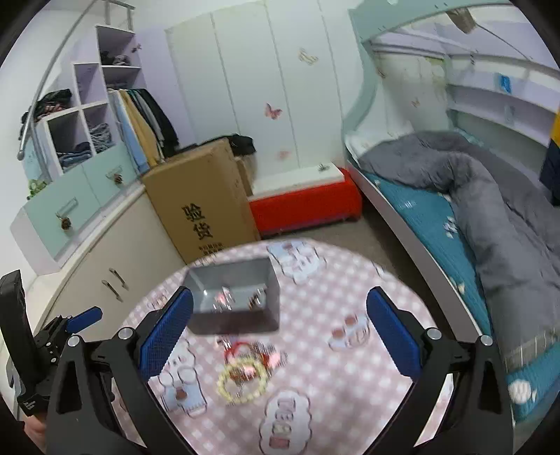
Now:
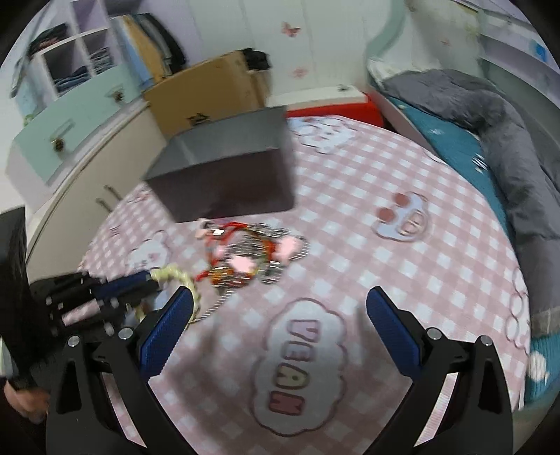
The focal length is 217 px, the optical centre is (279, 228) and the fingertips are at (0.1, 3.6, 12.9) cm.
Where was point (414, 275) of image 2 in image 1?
[354, 371]
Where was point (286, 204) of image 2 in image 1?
[272, 328]
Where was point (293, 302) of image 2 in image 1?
[279, 390]
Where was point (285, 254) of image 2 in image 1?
[273, 362]
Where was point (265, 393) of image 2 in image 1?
[267, 438]
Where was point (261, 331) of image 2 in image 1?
[263, 405]
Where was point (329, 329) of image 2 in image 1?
[301, 403]
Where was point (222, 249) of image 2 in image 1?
[233, 358]
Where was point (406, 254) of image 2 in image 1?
[349, 358]
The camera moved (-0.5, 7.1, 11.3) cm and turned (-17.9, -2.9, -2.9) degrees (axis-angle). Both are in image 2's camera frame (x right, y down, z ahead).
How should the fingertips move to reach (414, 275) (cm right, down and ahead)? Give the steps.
Same point in image 1: (354, 371)
Lens distortion: large, but it has little effect on this depth
Corrected for the turn = (354, 371) rotated by (17.9, 2.9, 2.9) degrees = (350, 293)
Disparity in x = 350 - 414 = -64 px
Pixels from centre = 350 - 279 = 71 px
Depth = (focal length * move right - pixels from centre * move ahead) / disparity = (217 * (-0.5) - 71 * 11.3) / (-64) = (-108.5 - 802.3) / (-64) = -910.8 / (-64) = 14.2 cm
Right of the camera: about 10.6 cm
Down from the camera: about 3.7 cm
From the fingertips = (right, down, depth) - fingertips = (10.6, 3.7, 14.2) - (0.1, 3.6, 12.9) = (10.5, 0.1, 1.3) cm
If I closed now, would that point be between the fingertips? no
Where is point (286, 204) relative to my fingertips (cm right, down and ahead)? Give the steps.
Same point in image 1: (272, 328)
Lens distortion: too large to triangulate
Estimated depth: about 19.5 cm
Right of the camera = (x - centre x) * depth / focal length = (286 - 279) * 19.5 / 217 = 0.6 cm
Down from the camera = (y - centre y) * depth / focal length = (204 - 228) * 19.5 / 217 = -2.2 cm
From the fingertips = (right, down, depth) - fingertips = (0.6, -2.2, 19.5) - (0.1, 3.6, 12.9) = (0.5, -5.8, 6.6) cm
If I closed now, would that point be between the fingertips? no
